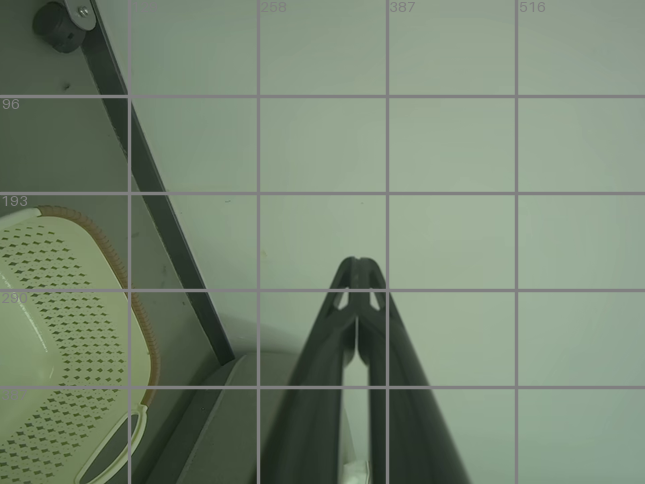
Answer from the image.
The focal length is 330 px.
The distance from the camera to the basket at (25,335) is 45.7 cm.
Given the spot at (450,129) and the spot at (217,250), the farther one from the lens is the spot at (217,250).
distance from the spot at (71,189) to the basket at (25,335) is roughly 22.8 cm
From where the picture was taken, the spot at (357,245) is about 63.9 cm away.
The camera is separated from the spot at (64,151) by 53.3 cm.
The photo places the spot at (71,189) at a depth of 54.2 cm.
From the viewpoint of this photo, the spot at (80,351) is 48.8 cm away.
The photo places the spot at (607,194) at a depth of 48.9 cm.
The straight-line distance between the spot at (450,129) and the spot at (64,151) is 60.5 cm.
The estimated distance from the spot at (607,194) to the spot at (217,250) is 73.8 cm.
